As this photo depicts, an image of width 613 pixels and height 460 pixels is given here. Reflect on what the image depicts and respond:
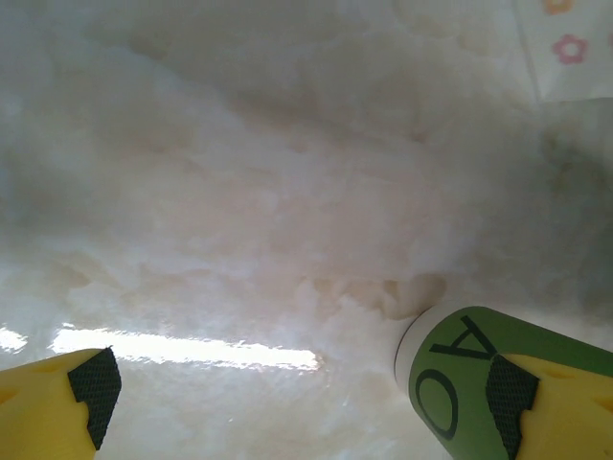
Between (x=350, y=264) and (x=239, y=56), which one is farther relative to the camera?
(x=350, y=264)

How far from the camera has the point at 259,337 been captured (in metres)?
0.16

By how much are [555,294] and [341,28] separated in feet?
0.67

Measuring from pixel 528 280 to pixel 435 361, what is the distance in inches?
3.69

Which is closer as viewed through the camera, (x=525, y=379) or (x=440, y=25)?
(x=525, y=379)

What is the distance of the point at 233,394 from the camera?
0.16 m

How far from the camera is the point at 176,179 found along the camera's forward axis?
131mm

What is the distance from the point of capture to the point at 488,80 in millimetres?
170

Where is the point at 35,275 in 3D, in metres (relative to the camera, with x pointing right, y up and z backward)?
(-0.087, -0.014, -0.122)

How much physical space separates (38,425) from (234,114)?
0.10 metres

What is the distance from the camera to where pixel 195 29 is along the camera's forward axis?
0.12 m

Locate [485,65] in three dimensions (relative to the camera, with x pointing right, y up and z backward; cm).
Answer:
(8.3, 7.5, -16.7)

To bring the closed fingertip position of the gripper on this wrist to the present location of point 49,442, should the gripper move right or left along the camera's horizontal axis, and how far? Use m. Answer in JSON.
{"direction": "left", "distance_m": 0.049}

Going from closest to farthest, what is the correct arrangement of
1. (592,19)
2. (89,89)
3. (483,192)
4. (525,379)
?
1. (525,379)
2. (89,89)
3. (592,19)
4. (483,192)

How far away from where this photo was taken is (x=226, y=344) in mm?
155

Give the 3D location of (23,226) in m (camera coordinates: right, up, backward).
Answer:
(-0.087, 0.002, -0.118)

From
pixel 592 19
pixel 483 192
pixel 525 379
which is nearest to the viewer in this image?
pixel 525 379

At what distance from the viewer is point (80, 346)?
0.13 meters

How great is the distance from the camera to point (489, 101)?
0.17 meters

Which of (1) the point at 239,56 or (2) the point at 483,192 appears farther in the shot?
(2) the point at 483,192

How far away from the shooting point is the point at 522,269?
0.21m

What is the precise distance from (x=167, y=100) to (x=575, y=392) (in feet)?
0.43

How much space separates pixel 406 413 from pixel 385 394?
2.3 cm

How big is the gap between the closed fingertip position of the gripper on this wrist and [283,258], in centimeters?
6.6

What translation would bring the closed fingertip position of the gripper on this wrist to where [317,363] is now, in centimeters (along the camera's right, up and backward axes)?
(0.7, -2.6, -8.1)

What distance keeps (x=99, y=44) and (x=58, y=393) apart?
9.8 centimetres

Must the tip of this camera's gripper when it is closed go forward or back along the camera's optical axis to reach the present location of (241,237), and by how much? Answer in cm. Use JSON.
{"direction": "forward", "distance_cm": 5.2}
